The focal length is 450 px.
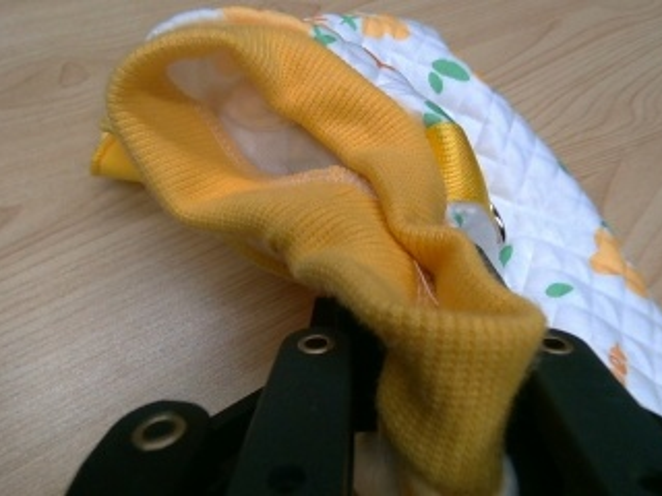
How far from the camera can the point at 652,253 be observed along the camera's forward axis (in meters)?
0.19

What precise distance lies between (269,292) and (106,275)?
0.06 metres

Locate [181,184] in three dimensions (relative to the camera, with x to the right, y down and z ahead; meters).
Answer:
(-0.029, -0.012, 0.090)

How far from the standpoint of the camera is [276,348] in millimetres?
151

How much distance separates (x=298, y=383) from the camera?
0.07 m

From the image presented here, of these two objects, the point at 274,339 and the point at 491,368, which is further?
the point at 274,339

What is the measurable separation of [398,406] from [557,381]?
2.4 centimetres

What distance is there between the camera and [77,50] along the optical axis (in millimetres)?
205

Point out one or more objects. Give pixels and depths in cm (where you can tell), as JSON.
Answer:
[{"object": "ribbed yellow cuff", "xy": [340, 207], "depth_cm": 8.2}, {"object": "small metal ring", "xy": [497, 220]}]

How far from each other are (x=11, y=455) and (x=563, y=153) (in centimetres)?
23.9

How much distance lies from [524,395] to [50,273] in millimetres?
152

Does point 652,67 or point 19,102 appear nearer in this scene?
point 19,102

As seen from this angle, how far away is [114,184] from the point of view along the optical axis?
0.572ft

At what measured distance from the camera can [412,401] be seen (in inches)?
2.74

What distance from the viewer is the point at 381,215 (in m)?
0.08

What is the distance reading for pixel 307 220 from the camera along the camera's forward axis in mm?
81

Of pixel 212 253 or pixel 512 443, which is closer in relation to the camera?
pixel 512 443

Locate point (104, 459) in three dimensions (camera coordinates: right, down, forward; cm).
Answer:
(-2.8, 2.6, 5.7)
